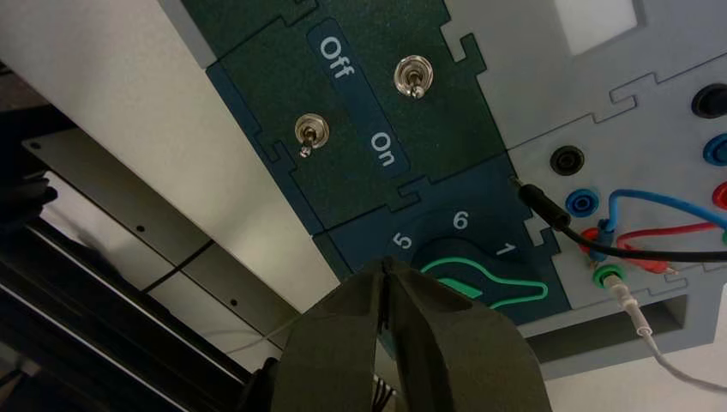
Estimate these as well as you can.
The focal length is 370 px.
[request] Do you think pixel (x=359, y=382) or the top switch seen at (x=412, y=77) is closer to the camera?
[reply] pixel (x=359, y=382)
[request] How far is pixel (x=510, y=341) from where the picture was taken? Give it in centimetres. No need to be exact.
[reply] 7cm
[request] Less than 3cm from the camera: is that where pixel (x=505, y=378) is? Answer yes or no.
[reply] no
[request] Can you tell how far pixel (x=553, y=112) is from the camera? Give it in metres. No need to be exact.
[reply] 0.16m
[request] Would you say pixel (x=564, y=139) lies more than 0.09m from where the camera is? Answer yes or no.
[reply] yes
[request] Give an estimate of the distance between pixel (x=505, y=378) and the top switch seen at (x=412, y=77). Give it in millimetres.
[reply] 128mm
